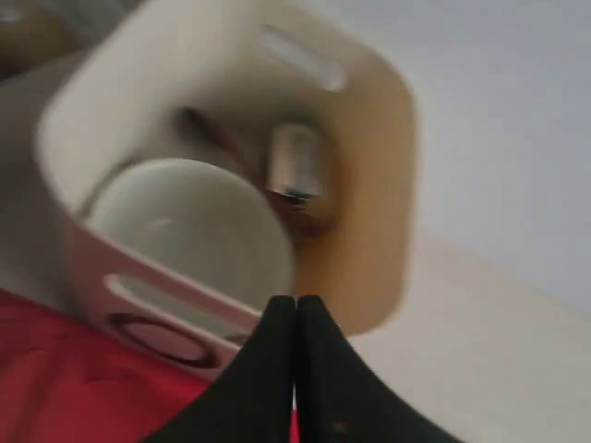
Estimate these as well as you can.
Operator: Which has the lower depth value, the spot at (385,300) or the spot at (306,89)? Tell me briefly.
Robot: Pretty sure it's the spot at (385,300).
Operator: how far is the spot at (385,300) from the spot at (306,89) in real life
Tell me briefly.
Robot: They're about 211 mm apart.
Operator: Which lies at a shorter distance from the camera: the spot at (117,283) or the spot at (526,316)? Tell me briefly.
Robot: That's the spot at (117,283).
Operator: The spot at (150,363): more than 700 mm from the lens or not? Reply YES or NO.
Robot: NO.
